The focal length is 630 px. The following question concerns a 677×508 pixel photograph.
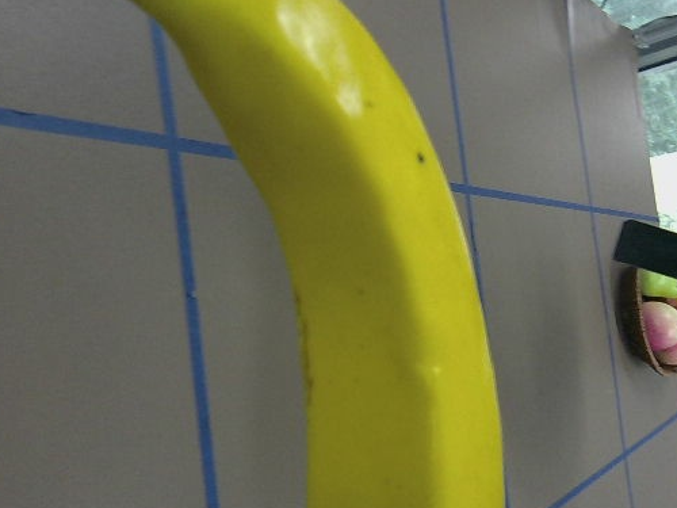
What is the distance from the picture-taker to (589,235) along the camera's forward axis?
1001 millimetres

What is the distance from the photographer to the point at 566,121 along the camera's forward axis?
0.992 m

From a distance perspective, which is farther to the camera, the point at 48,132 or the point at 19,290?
the point at 48,132

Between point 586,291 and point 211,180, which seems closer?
point 211,180

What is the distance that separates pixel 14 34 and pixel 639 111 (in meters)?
1.251

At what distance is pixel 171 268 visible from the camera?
419 mm

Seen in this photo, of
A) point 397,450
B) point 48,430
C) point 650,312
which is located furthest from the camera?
point 650,312

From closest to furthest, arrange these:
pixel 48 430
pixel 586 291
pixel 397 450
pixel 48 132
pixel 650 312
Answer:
pixel 397 450
pixel 48 430
pixel 48 132
pixel 586 291
pixel 650 312

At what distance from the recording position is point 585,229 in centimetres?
99.3

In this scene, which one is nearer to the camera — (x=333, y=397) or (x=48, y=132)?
(x=333, y=397)

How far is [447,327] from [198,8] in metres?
0.093

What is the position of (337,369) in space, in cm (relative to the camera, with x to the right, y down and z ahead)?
(0.0, 3.0, 16.1)

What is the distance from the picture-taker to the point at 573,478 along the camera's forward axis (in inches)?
32.92

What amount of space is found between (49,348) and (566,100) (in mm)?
886

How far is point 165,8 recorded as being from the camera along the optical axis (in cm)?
13.9

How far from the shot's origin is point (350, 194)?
15.0 cm

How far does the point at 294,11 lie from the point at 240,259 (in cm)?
33.1

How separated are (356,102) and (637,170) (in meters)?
1.245

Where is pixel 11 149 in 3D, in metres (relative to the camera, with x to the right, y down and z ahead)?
(-0.181, -0.057, 0.353)

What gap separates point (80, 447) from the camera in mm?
357

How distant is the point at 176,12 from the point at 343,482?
0.117m

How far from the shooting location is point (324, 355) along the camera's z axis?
6.41 inches

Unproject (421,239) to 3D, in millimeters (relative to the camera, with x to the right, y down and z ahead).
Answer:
(21, -4, 156)
